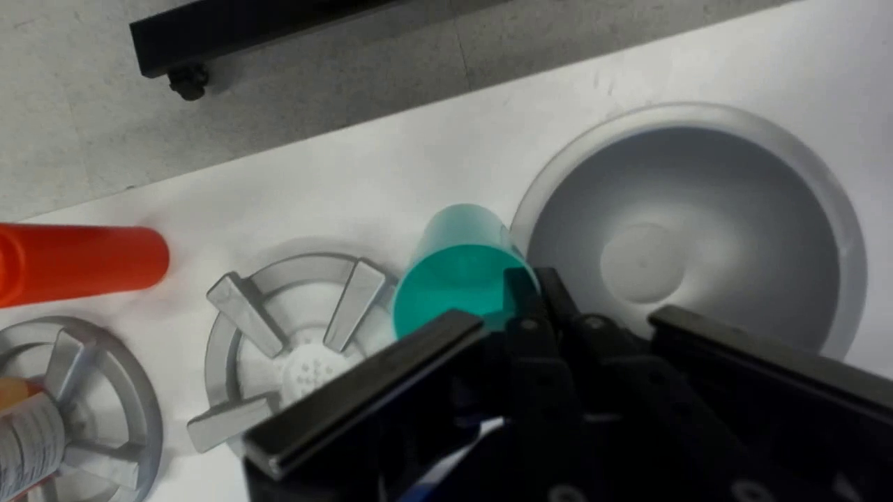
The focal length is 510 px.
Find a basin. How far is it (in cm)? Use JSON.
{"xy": [686, 211], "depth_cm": 27.0}
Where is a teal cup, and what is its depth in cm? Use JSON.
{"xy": [469, 274], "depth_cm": 20.8}
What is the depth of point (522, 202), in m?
0.258
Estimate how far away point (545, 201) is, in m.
0.255
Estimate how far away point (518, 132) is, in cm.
26.0
